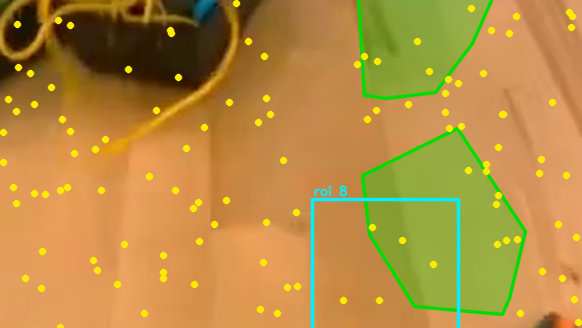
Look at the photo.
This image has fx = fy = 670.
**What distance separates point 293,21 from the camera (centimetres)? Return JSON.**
{"answer_cm": 46.0}

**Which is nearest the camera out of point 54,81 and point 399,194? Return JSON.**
{"answer": "point 399,194"}

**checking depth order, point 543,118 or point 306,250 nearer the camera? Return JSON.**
{"answer": "point 306,250"}

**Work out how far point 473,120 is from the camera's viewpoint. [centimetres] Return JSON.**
{"answer_cm": 38.5}

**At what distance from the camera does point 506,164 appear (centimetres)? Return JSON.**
{"answer_cm": 36.0}

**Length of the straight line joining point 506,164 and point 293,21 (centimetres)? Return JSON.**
{"answer_cm": 17.2}

